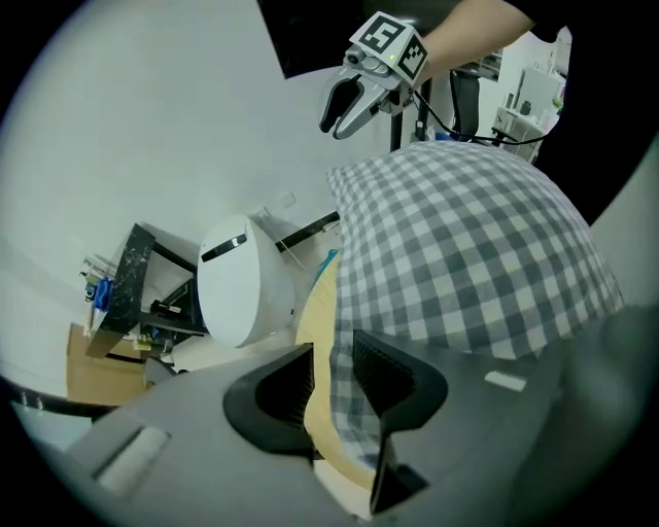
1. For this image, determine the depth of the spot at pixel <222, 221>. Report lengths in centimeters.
Around 77.5 centimeters.
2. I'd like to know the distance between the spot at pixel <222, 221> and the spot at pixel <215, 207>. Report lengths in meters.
About 0.094 meters, straight-line.
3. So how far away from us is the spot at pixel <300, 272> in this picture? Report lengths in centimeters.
Somewhere near 111.8 centimeters.
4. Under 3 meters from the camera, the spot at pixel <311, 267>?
Yes.
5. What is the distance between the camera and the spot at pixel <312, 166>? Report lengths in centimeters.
Looks like 80.7 centimeters.
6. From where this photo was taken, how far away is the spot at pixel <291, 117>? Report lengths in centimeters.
55.7 centimeters, roughly.
